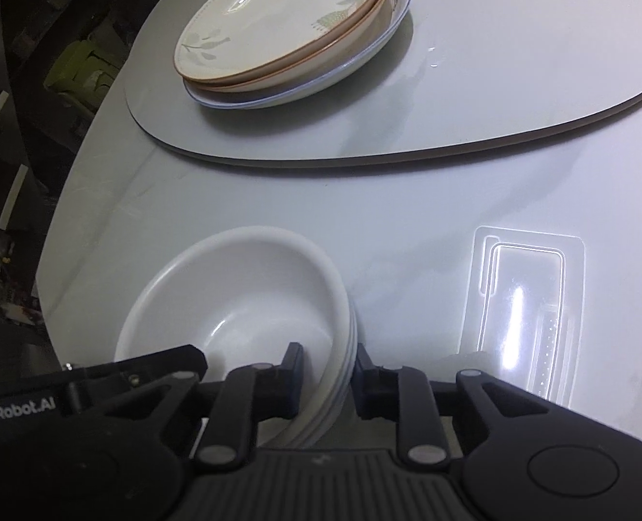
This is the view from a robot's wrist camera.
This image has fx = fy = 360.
Input: Give the depth of the grey turntable at column 510, row 88 relative to the camera.
1. 3.6 inches
2. 7.5 inches
Output: 2. 7.5 inches
Input: How far is the spot at pixel column 586, row 186 from where the picture was taken?
1. 3.4 inches
2. 6.8 inches
3. 1.7 inches
4. 0.9 inches
Output: 2. 6.8 inches
Input: How far apart, point to point, are the grey turntable at column 510, row 88 and the spot at pixel column 92, row 457?
1. 5.9 inches
2. 18.2 inches
3. 3.4 inches
4. 10.4 inches
Output: 4. 10.4 inches
Input: Is the spot at pixel column 125, row 147 less than 30 inches away from where the picture was taken?
1. No
2. Yes
Output: 2. Yes
Input: how far away is the spot at pixel column 92, row 457 from the camera in this shot
1. 1.1 inches
2. 1.9 inches
Output: 2. 1.9 inches
